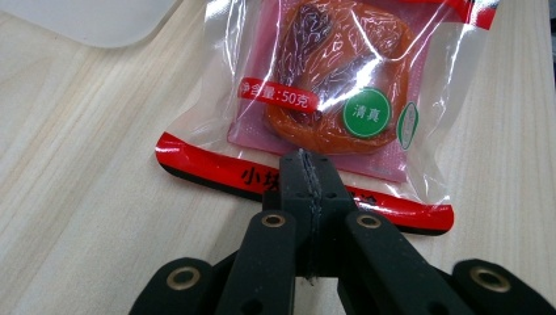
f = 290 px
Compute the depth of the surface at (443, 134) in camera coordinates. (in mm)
132mm
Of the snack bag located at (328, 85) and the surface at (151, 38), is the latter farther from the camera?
yes
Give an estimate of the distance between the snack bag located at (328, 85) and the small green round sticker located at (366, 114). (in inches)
0.8in
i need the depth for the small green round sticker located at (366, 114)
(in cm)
10.9cm
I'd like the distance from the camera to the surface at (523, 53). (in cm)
15.8cm
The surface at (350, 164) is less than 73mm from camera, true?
no
